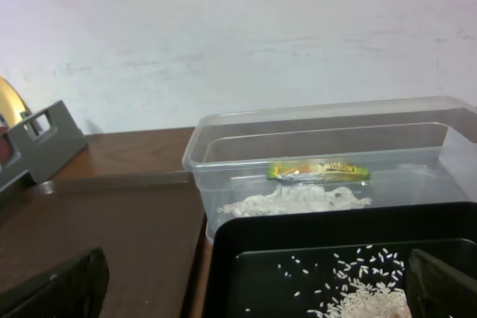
[request] distance gripper fingertips→the black tray at x=460, y=231?
[reply] ~11.8 inches
